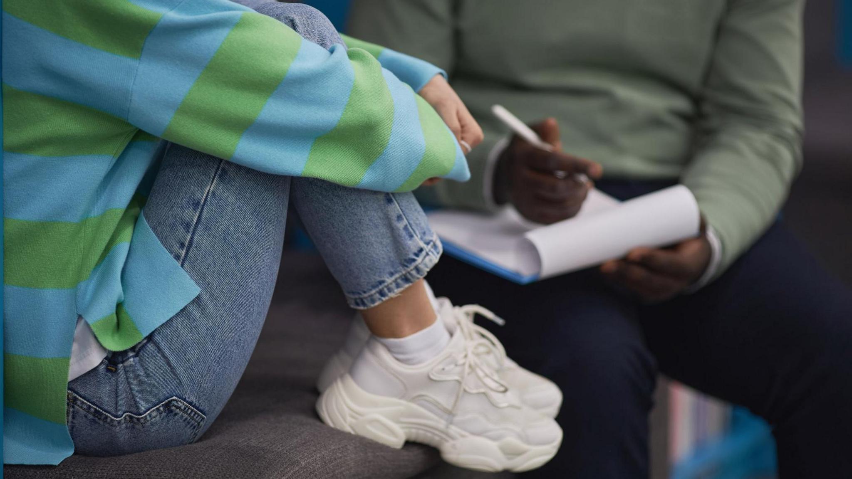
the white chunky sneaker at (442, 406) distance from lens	130.1 centimeters.
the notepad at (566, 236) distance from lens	143.0 centimeters.
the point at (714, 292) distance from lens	159.2 centimeters.
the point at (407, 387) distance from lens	129.6 centimeters.
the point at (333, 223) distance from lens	122.0 centimeters.
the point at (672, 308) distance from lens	162.7 centimeters.
